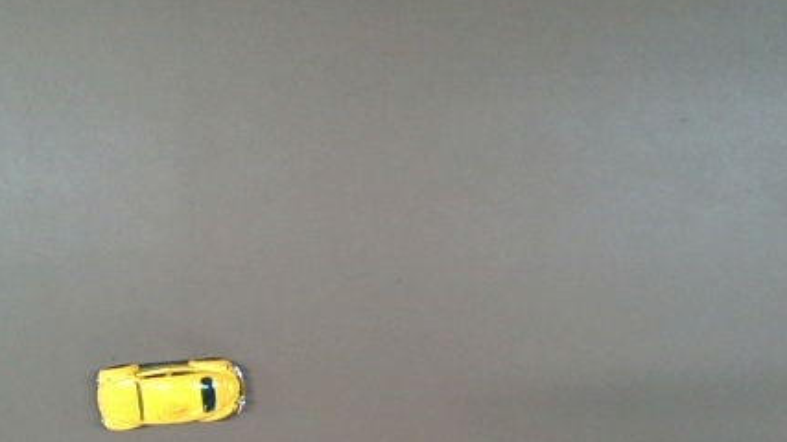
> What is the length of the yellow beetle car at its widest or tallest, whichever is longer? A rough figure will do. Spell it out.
one hundred six millimetres
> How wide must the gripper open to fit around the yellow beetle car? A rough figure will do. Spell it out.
forty-three millimetres
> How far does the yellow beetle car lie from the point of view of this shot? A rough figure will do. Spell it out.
five hundred eleven millimetres
